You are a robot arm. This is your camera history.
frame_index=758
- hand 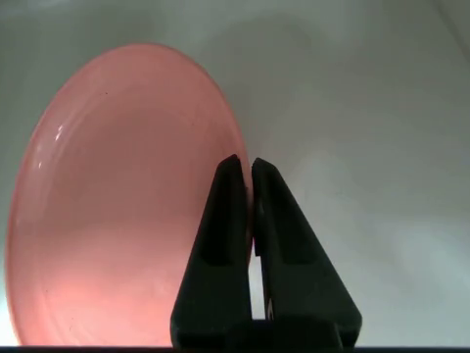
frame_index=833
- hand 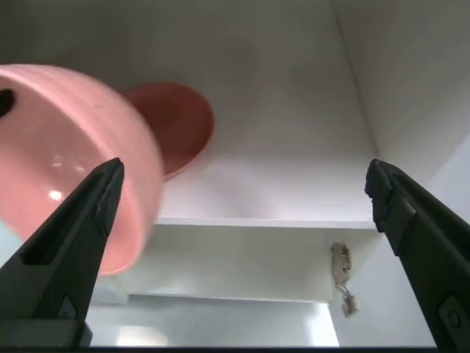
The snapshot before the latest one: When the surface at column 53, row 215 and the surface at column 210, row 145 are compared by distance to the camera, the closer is the surface at column 210, row 145.
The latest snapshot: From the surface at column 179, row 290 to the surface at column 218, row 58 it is 14.6 in.
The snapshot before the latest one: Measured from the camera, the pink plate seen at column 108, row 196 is 7.2 in away.
